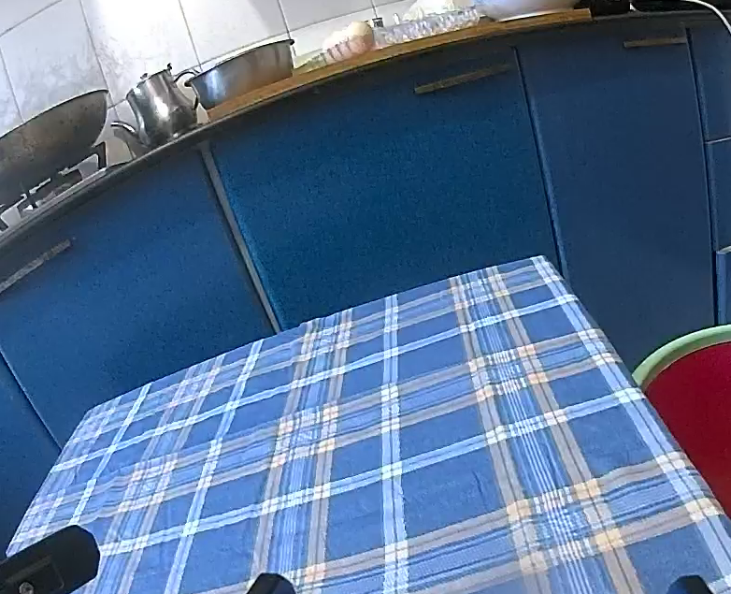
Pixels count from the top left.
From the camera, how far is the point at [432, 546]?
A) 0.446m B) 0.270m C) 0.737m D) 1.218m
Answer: B) 0.270m
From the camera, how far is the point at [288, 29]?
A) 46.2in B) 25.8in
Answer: A) 46.2in
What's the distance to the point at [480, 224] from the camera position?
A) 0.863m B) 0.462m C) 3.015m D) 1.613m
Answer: A) 0.863m
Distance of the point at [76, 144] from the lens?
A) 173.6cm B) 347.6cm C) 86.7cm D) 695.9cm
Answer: C) 86.7cm
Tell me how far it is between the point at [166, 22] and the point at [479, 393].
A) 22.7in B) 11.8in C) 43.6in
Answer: C) 43.6in
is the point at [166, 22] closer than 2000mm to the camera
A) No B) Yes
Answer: B) Yes
